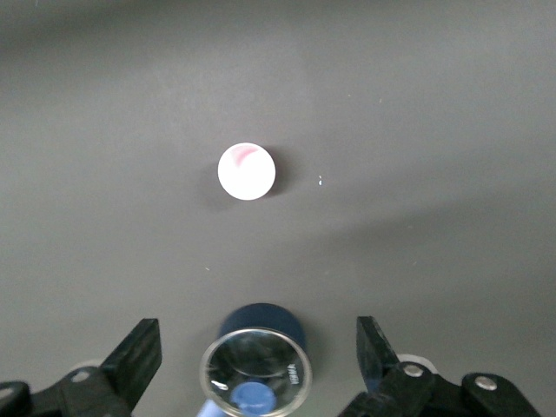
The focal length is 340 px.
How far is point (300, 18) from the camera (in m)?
0.47
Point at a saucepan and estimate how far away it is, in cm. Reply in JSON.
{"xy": [257, 368], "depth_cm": 56.7}
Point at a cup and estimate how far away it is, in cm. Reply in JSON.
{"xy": [247, 171], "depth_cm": 47.5}
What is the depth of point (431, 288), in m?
0.57
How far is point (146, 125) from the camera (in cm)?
51.6
